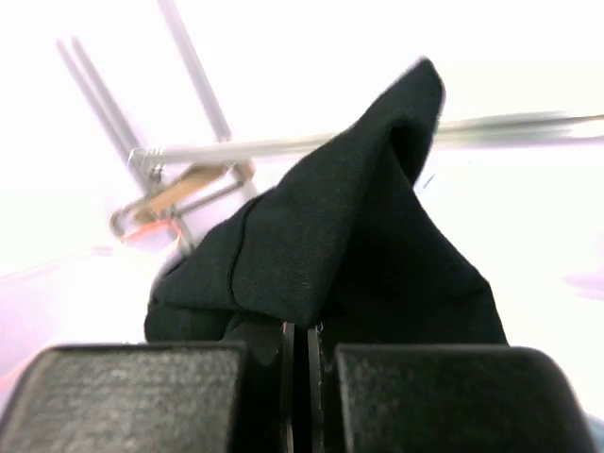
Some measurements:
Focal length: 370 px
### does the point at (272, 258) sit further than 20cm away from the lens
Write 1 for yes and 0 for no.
0

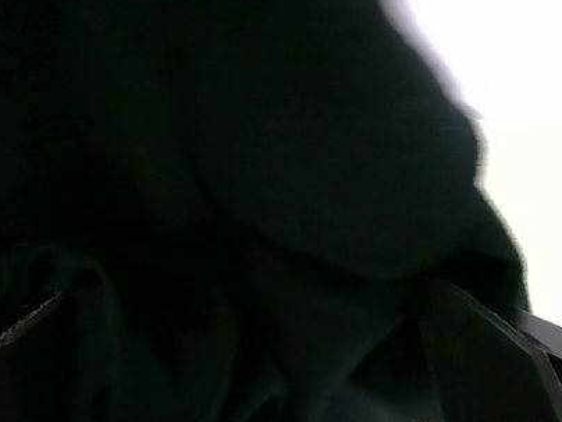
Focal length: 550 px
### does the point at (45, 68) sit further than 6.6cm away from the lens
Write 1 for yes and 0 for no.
1

